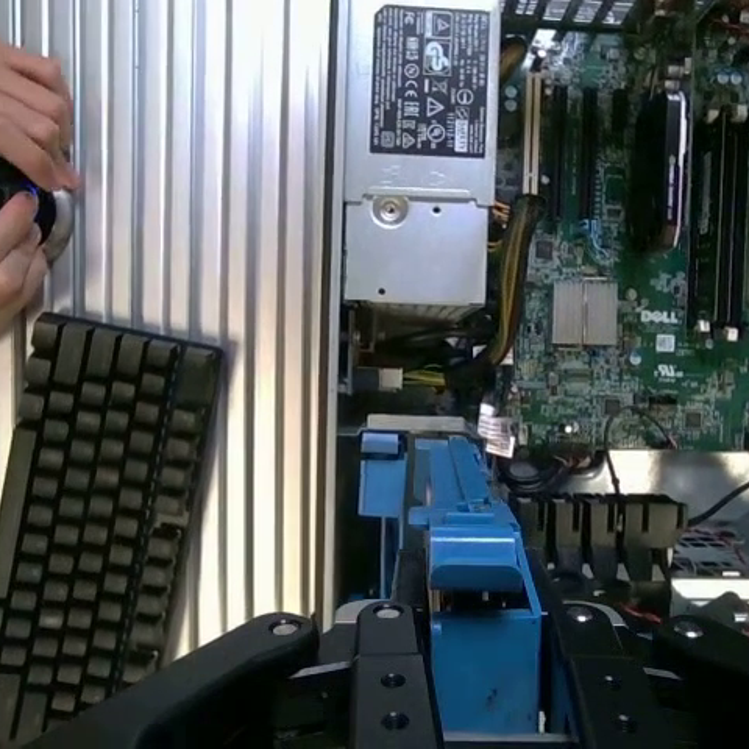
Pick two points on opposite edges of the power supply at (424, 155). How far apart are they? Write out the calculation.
True size ≈ 6.6 cm
Edge pixels: (343, 152), (494, 158)
Size in the image = √((494 − 343)² + (158 − 152)²) = 151 px
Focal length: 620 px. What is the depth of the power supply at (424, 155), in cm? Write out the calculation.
Depth = focal length × true size ÷ size in the image = 620 × 6.6 ÷ 151 = 27.1 cm
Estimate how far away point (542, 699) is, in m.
0.11
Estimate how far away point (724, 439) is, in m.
0.43
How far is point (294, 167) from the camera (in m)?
0.44
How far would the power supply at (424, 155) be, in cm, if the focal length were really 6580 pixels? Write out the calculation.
Depth = focal length × true size ÷ size in the image = 6580 × 6.6 ÷ 151 = 287.6 cm
